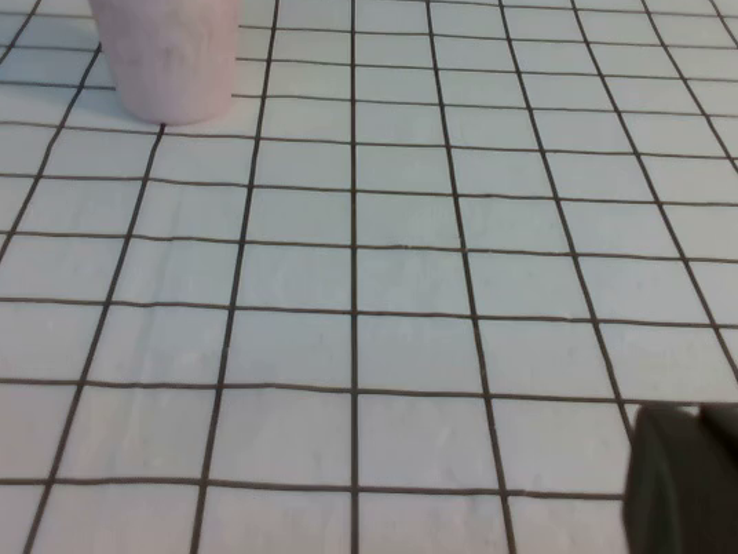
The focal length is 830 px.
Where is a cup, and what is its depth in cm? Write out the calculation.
Pixel: (160, 15)
Edges: (94, 17), (238, 17)
Apparent span = 238 − 94 = 144 px
Real span ≈ 6.0 cm
Distance = focal length × real span / apparent span = 830 × 6.0 / 144 = 34.6 cm
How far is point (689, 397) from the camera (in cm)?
28.5
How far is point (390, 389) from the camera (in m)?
0.280
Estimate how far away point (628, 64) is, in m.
0.438
